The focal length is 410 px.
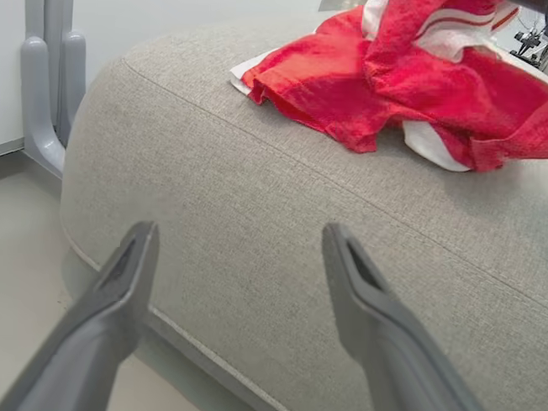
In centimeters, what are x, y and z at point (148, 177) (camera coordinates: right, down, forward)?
(-11.1, -2.4, 36.0)

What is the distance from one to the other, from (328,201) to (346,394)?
0.518 ft

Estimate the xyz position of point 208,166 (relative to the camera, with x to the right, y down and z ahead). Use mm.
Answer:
(-53, -32, 339)

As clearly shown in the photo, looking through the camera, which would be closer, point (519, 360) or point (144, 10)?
point (519, 360)

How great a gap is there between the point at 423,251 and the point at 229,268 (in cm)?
15.0

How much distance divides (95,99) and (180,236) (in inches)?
6.18

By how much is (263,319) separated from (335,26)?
26.9 centimetres

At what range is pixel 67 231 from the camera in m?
0.45

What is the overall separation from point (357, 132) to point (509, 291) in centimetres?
15.4

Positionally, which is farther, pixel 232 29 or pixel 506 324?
pixel 232 29

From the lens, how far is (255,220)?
329mm

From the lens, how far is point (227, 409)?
18.61 inches

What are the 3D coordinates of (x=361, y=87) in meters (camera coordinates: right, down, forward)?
(0.068, -0.091, 0.333)

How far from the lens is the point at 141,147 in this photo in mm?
358

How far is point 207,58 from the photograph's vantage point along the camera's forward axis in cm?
39.1

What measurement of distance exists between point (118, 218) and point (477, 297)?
308 mm

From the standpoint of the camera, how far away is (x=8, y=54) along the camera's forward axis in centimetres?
54.5

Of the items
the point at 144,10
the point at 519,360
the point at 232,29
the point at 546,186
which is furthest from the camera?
the point at 144,10

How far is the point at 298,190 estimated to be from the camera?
32.1 centimetres

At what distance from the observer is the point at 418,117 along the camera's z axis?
1.073 ft

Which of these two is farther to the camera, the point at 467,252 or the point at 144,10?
the point at 144,10

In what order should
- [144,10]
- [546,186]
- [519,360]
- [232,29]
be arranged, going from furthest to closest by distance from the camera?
[144,10]
[232,29]
[546,186]
[519,360]

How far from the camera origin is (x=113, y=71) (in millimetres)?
379
